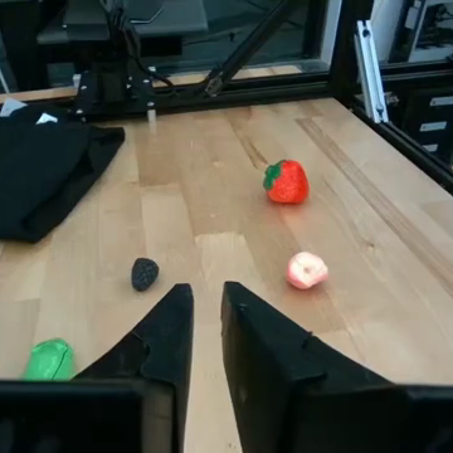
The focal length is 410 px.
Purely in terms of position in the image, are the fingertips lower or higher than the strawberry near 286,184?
lower

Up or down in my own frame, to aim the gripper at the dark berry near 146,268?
down

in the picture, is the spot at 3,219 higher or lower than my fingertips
higher

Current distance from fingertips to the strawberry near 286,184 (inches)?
12.8

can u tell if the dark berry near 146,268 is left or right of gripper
left

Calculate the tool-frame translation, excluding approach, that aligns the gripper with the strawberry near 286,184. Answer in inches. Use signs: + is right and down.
[4.1, 1.6]

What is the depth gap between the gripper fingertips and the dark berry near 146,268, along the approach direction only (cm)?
21.4

